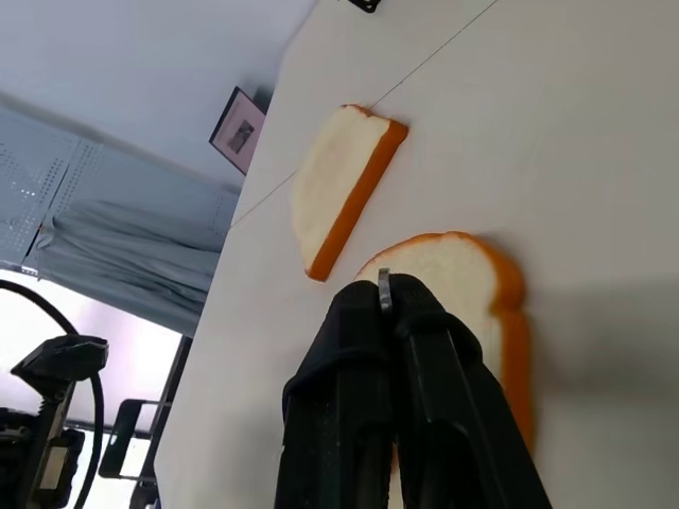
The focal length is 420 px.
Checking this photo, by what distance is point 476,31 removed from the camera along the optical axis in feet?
0.694

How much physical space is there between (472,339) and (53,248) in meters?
1.437

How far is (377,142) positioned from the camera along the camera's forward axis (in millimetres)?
241

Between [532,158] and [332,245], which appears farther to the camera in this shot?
[332,245]

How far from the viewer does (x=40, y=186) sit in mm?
1249

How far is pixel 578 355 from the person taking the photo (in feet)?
0.352

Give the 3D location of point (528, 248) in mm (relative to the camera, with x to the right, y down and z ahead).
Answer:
(62, -2, 133)

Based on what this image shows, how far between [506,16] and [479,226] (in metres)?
0.111

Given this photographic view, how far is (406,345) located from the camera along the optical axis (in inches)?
2.66

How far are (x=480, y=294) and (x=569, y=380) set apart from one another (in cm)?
3.8

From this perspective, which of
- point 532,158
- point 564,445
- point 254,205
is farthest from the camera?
point 254,205

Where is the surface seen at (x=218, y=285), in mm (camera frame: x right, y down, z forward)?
(-160, 44, 580)

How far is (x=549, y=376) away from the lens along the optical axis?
4.42 inches

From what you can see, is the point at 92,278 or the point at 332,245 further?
the point at 92,278

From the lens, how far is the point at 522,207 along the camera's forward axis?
141mm

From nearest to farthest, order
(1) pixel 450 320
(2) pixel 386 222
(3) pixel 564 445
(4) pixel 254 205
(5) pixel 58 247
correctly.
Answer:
(1) pixel 450 320 < (3) pixel 564 445 < (2) pixel 386 222 < (4) pixel 254 205 < (5) pixel 58 247

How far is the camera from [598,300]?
10.8cm

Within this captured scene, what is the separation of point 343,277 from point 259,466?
0.135 m

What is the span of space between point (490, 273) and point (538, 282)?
0.58 inches

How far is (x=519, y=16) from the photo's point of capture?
0.185m

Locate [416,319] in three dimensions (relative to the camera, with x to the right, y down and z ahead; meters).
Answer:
(0.014, 0.011, 0.069)

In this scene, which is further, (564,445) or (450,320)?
(564,445)

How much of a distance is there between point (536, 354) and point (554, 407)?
1.6 centimetres
